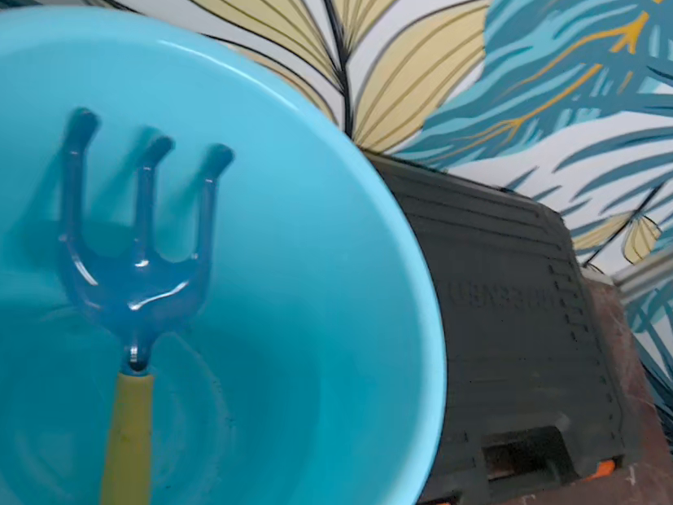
How far would I have to move to get from the spot at [346, 434] to the spot at [155, 322] in a straight line in inches? Reply in plain English. Answer: That's roughly 4.2 inches.
Can you tell how far the spot at [329, 30] is from the camera in inches? Reply in plain English. Answer: Approximately 16.9 inches.
Compare the spot at [13, 238] with the spot at [443, 485]: which one is closer to the camera? Reply in plain English. Answer: It's the spot at [13, 238].
Range to the spot at [155, 322] in inches? Reply in plain English. Answer: The camera is 10.8 inches from the spot at [155, 322].
If I drew a straight line from the spot at [13, 238] to the spot at [329, 30], how long would it be in inches? Reply in plain English. Answer: My estimate is 10.1 inches.
Where along the depth axis is the spot at [196, 392], counting from the camera in inches? Reply in plain English. Answer: That's 14.0 inches.
delta depth the spot at [544, 364] vs the spot at [346, 434] in inches? Reply in plain English. Answer: It's 8.3 inches deeper.
How far is the spot at [544, 364] to the spot at [196, 392] in inches? Reply in plain English. Answer: ~11.8 inches
